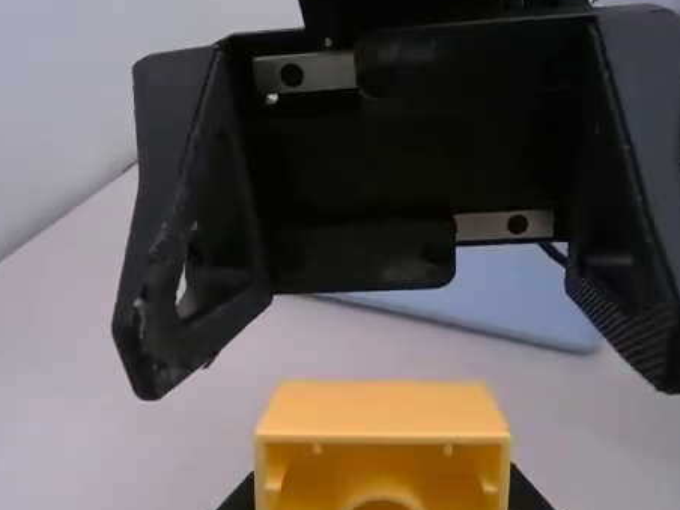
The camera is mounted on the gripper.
From the lens, the surface at (x=408, y=461) is about 7 centimeters away.
The surface at (x=632, y=447) sits 44 centimeters from the camera.
The straight-line distance between the surface at (x=632, y=447) and the block at (x=381, y=506) is 44 centimeters.
The distance between the lens and the block at (x=381, y=506) is 8 centimeters.
Between the surface at (x=465, y=492) and the surface at (x=212, y=342), the nearer to the camera turns out to be the surface at (x=465, y=492).
Between the surface at (x=465, y=492) and the surface at (x=136, y=345), the distance is 5 centimeters.
